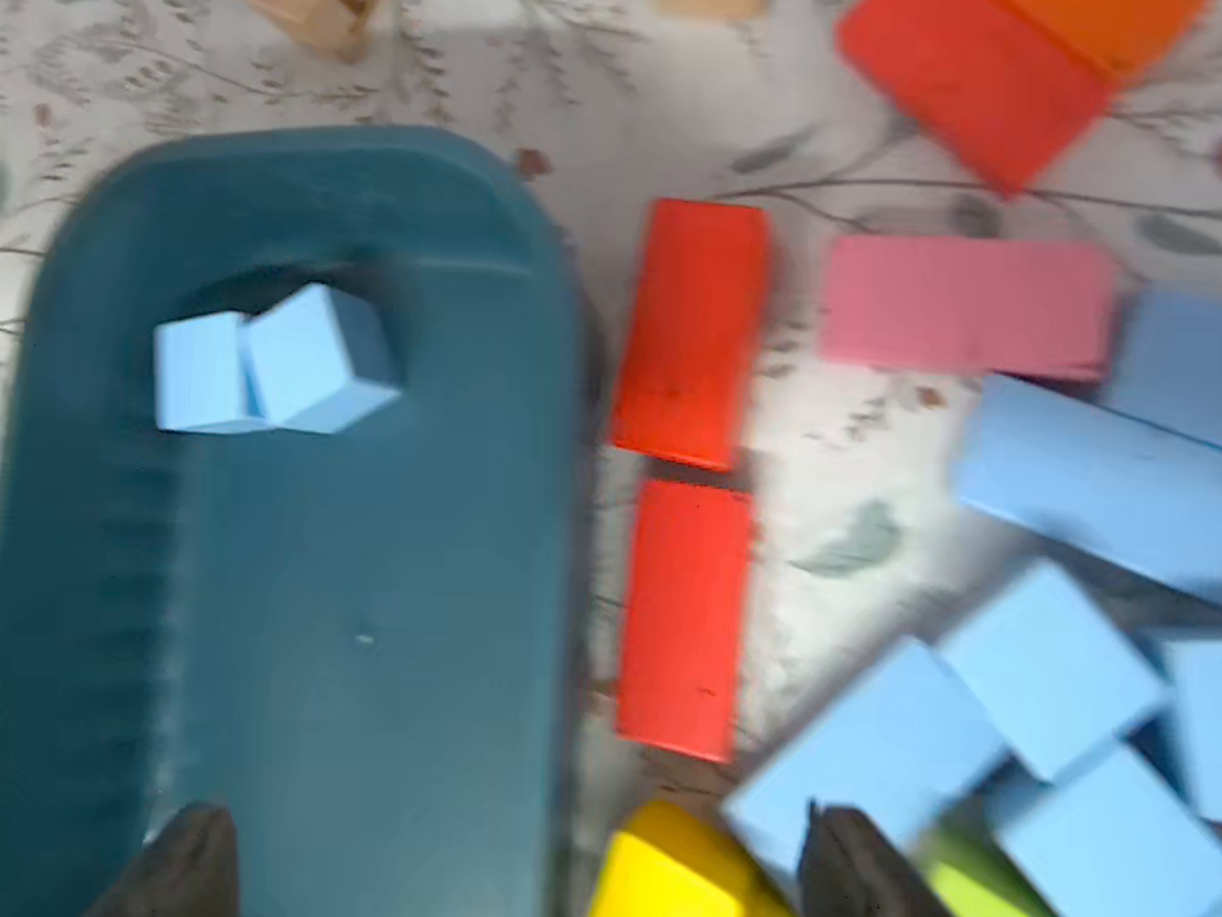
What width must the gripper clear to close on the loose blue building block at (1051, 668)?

~3.0cm

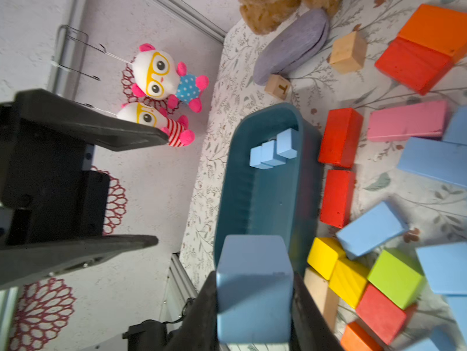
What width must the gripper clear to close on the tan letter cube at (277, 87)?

~4.0cm

